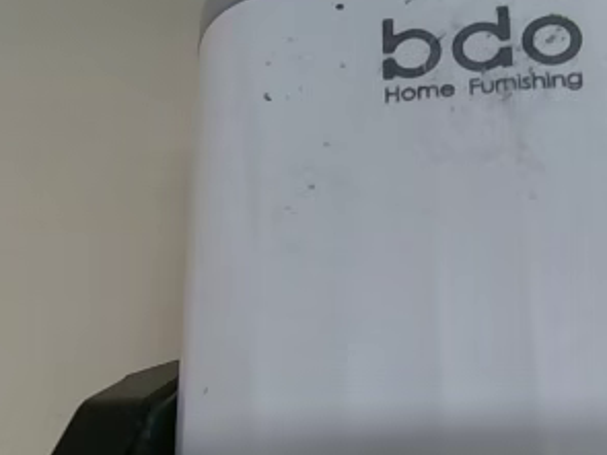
**Question:** Is the spot at pixel [408, 268] more distant from the camera than 0.1 meters? Write 1 for yes and 0 for no.
**Answer:** 0

**Question:** For this image, determine the depth of the spot at pixel [597, 231]. Give it in meters.
**Answer:** 0.069 meters.

**Question:** Depth to the spot at pixel [186, 355], please. Give it in meters.
**Answer:** 0.076 meters.

**Question:** How far off is the white soap case lid near [519, 351] from the spot at pixel [558, 408] in meters?
**Answer:** 0.006 meters.

**Question:** Tell me the distance between the camera and the white soap case lid near [519, 351]. Give it in meters.
**Answer:** 0.066 meters.

**Question:** Give the depth of the spot at pixel [420, 75] relative to the camera. Give it in meters.
**Answer:** 0.081 meters.

**Question:** From the viewpoint of this shot, is the spot at pixel [322, 355] under 0.036 meters away? Write 1 for yes and 0 for no.
**Answer:** 0

